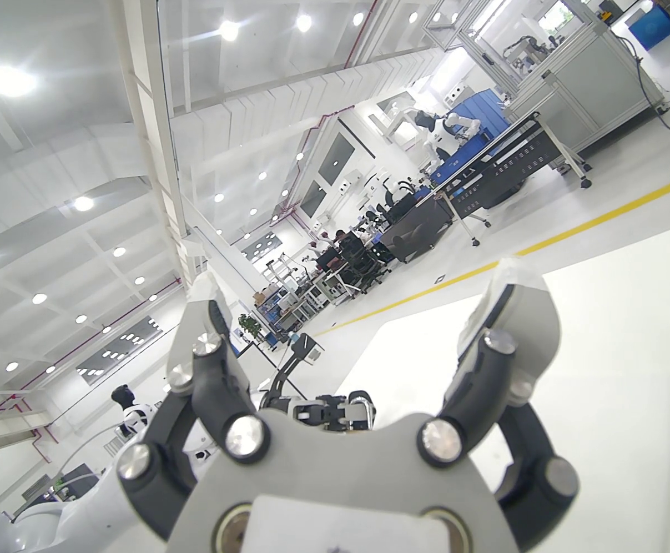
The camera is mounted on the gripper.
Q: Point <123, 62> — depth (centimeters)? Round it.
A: 225
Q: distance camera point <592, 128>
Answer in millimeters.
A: 2135
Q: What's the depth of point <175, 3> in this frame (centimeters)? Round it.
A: 209
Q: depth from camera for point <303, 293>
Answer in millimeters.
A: 5754
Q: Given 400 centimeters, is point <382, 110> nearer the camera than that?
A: No
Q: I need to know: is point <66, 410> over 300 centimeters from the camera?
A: Yes
